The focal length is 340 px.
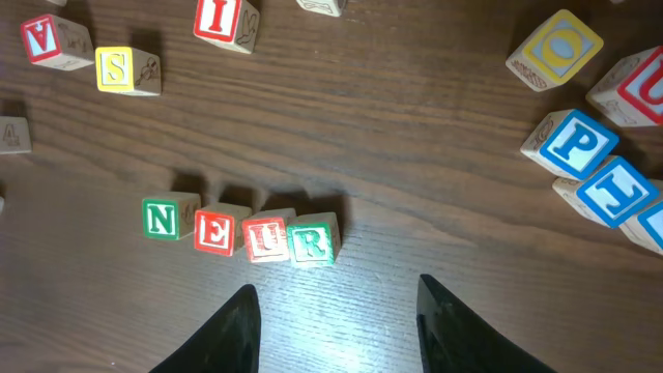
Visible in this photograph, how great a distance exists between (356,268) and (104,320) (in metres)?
0.243

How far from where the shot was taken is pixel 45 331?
12.75 inches

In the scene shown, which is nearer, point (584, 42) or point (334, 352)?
point (584, 42)

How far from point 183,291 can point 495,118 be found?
27.7 cm

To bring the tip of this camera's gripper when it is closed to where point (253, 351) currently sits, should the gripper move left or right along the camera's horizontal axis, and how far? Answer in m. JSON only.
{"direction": "left", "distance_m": 0.019}

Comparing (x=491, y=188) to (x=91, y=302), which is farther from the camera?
(x=91, y=302)

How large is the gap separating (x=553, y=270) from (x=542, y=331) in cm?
4.4

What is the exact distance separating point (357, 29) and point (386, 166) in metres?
0.095

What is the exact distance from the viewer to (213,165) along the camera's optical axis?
0.263m

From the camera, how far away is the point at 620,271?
217 mm

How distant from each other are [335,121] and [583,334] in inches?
8.83

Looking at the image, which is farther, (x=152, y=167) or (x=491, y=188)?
(x=152, y=167)

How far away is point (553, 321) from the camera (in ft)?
0.753

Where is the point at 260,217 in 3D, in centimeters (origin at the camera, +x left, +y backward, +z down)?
(4.7, -23.4, 2.2)

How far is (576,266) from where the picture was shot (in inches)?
8.73

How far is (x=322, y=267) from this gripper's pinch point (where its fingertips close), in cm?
16.5

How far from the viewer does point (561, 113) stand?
192mm

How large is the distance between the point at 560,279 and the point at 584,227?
3.8 cm

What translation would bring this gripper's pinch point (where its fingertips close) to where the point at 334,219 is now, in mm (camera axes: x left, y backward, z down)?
(-4, -144, -11)

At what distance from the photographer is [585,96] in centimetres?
20.6

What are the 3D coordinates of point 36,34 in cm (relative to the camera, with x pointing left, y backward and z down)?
(21.2, -24.3, -11.0)

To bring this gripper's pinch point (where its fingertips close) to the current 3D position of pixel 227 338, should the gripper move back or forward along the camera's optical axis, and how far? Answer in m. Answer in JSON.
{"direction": "back", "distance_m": 0.027}

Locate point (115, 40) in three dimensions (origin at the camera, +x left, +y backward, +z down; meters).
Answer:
(0.169, -0.264, -0.114)

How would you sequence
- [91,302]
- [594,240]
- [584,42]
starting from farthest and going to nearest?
1. [91,302]
2. [594,240]
3. [584,42]

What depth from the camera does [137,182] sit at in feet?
0.915

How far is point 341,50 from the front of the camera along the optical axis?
0.760 ft

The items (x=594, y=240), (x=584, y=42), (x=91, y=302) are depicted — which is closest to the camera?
(x=584, y=42)
